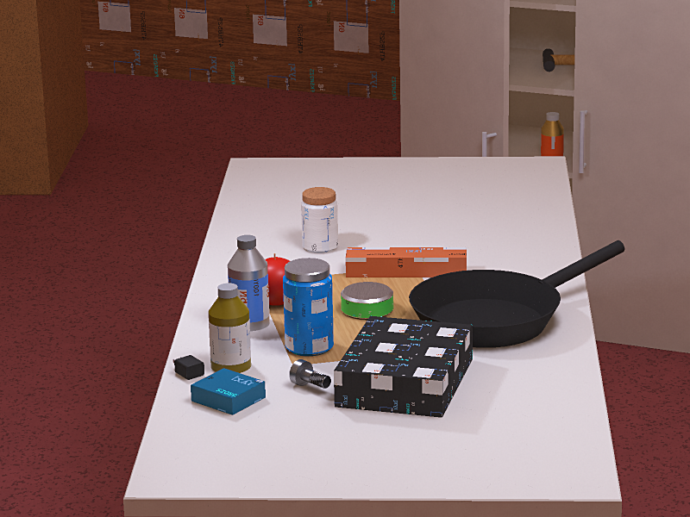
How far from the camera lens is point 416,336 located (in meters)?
3.08

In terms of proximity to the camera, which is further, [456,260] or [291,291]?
[456,260]

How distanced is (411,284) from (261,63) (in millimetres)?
3557

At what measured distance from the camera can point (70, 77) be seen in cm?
624.4

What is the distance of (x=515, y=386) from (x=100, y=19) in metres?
4.29

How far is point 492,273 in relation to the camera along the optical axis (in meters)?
3.35

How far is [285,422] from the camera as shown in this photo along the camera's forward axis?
2945 mm

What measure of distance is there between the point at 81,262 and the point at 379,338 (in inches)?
97.80

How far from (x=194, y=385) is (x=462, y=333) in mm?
411

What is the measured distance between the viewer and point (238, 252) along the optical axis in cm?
323.2

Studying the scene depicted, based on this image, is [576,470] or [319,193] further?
[319,193]

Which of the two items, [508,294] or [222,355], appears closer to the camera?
[222,355]

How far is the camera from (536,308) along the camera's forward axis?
3.30 meters

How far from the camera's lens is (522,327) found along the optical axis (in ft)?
10.36

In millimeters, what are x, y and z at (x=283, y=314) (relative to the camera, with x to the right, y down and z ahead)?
(-100, 91, 3316)

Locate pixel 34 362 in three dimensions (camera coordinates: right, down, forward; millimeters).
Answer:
(-733, 245, 4837)

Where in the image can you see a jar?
(319, 220)

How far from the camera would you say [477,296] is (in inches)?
131.93
